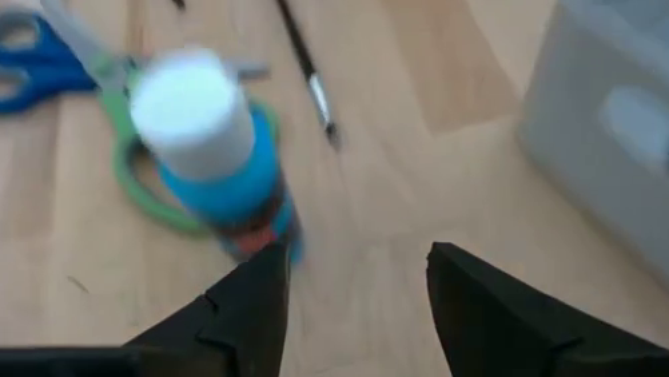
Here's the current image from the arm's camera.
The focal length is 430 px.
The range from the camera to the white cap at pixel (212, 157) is 11.6 centimetres.
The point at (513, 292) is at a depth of 7.8 centimetres.
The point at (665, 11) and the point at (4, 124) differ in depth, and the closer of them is the point at (665, 11).
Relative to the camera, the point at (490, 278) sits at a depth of 8.4 centimetres.
